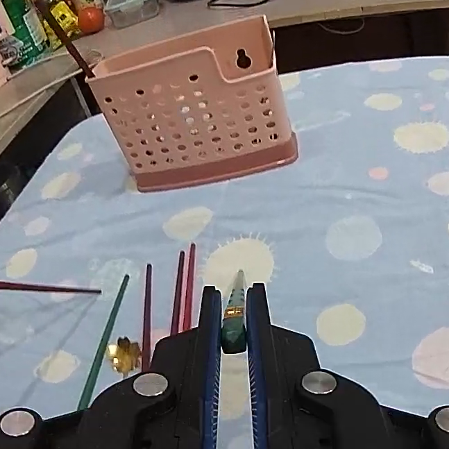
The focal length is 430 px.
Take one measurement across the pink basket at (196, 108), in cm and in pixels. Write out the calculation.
Physical size ~ 15.9 cm
Edge pixels: (174, 38), (211, 181)
Apparent size = sqrt((211 - 174)**2 + (181 - 38)**2) = 148 px
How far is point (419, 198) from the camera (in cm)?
35.7
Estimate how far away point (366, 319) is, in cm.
28.5
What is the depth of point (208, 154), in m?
0.45
